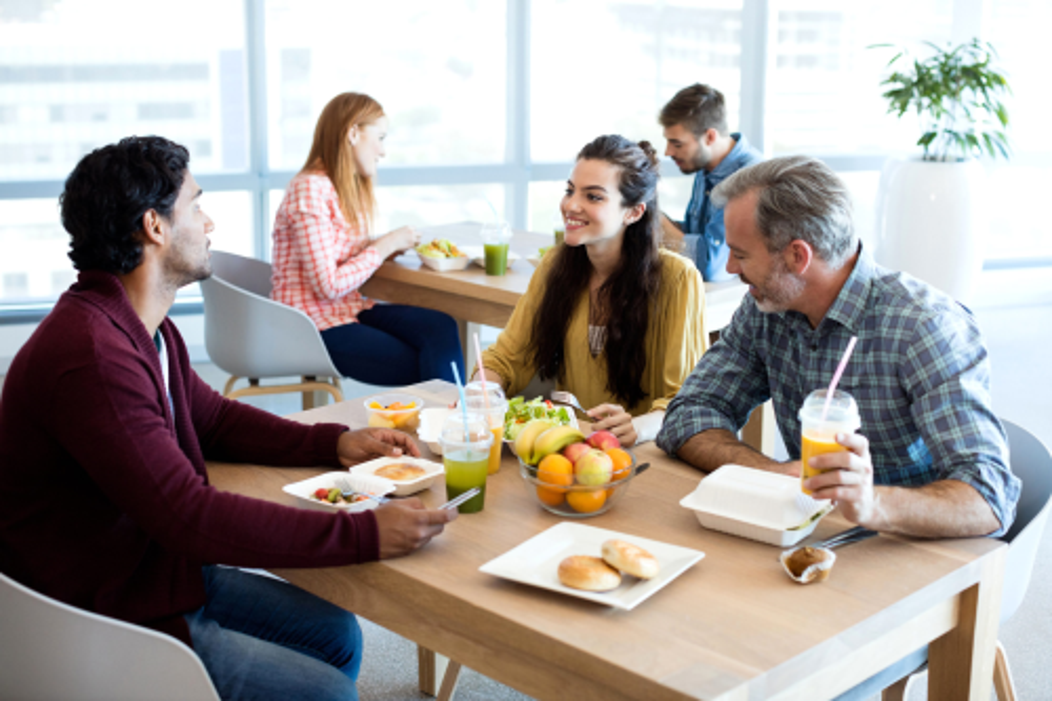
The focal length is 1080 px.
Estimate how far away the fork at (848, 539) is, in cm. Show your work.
Opposite edges: (815, 547), (870, 529)
Real size ≈ 8.1 cm
Apparent size = √((870 − 815)² + (547 − 529)²) = 58 px
Distance from the camera = focal length × real size / apparent size = 1080 × 8.1 / 58 = 150.8 cm
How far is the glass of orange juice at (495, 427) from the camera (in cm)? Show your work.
Opposite edges: (469, 394), (494, 473)
Real size ≈ 13.7 cm
Apparent size = √((494 − 469)² + (473 − 394)²) = 83 px
Distance from the camera = focal length × real size / apparent size = 1080 × 13.7 / 83 = 178.3 cm
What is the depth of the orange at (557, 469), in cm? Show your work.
Opposite edges: (536, 470), (573, 470)
Real size ≈ 5.3 cm
Apparent size = 573 − 536 = 37 px
Distance from the camera = focal length × real size / apparent size = 1080 × 5.3 / 37 = 154.7 cm
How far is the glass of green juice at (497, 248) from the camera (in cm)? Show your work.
Opposite edges: (494, 222), (501, 275)
Real size ≈ 17.2 cm
Apparent size = √((501 − 494)² + (275 − 222)²) = 53 px
Distance from the camera = focal length × real size / apparent size = 1080 × 17.2 / 53 = 350.5 cm
